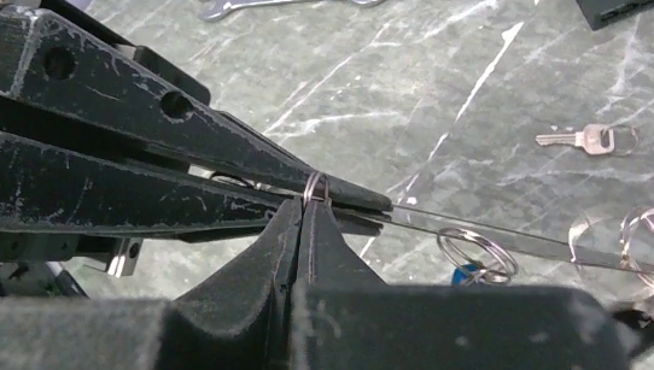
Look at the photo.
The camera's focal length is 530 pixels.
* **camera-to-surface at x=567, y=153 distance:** 39 centimetres
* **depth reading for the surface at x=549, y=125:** 40 centimetres
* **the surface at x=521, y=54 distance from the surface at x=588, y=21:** 6 centimetres
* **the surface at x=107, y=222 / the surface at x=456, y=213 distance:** 31 centimetres
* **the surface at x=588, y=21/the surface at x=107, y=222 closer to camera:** The surface at x=107, y=222
